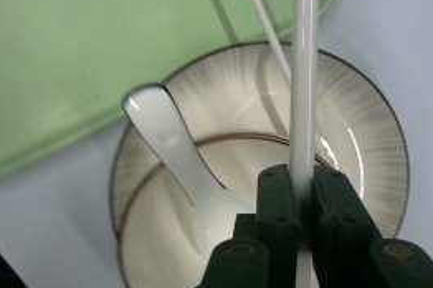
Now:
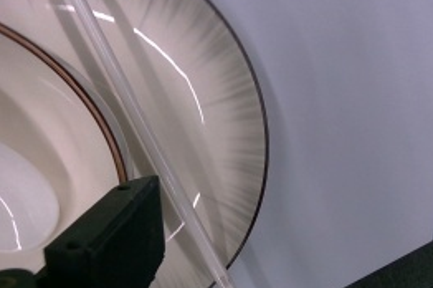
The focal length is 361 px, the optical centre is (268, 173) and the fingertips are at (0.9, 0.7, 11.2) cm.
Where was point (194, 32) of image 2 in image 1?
[357, 106]
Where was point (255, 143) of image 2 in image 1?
[397, 182]
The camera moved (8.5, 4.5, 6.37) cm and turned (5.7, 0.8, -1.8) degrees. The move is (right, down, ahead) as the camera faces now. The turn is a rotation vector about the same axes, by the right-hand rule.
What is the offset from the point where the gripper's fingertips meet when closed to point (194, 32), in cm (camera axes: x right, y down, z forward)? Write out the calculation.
Match in image 1: (357, 106)
Lens distortion: small
With the camera's turn undone = (357, 106) rotated by (-5.7, -0.8, 1.8) degrees = (352, 145)
Disparity in x = 352 − 194 = 158 px
Pixels from centre = 352 − 268 = 84 px
Depth = (focal length × move right − pixels from centre × move ahead) / disparity = (361 × 8.5 − 84 × 6.37) / 158 = (3068.5 − 535.08) / 158 = 2533.42 / 158 = 16.0 cm
Right of the camera = (x − centre x) × depth / focal length = (194 − 268) × 16.0 / 361 = -3.3 cm
Down from the camera = (y − centre y) × depth / focal length = (32 − 173) × 16.0 / 361 = -6.2 cm
Offset = (right, down, depth) − fingertips = (-3.3, -6.2, 16.0) − (0.9, 0.7, 11.2) = (-4.2, -6.9, 4.8) cm
Between the fingers? no
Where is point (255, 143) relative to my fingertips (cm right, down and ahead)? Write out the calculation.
Match in image 1: (397, 182)
Lens distortion: small
With the camera's turn undone = (397, 182) rotated by (-5.7, -0.8, 1.8) degrees = (391, 222)
Disparity in x = 391 − 255 = 136 px
Pixels from centre = 391 − 268 = 123 px
Depth = (focal length × move right − pixels from centre × move ahead) / disparity = (361 × 8.5 − 123 × 6.37) / 136 = (3068.5 − 783.51) / 136 = 2284.99 / 136 = 16.8 cm
Right of the camera = (x − centre x) × depth / focal length = (255 − 268) × 16.8 / 361 = -0.6 cm
Down from the camera = (y − centre y) × depth / focal length = (143 − 173) × 16.8 / 361 = -1.4 cm
Offset = (right, down, depth) − fingertips = (-0.6, -1.4, 16.8) − (0.9, 0.7, 11.2) = (-1.5, -2.1, 5.6) cm
Between the fingers? no
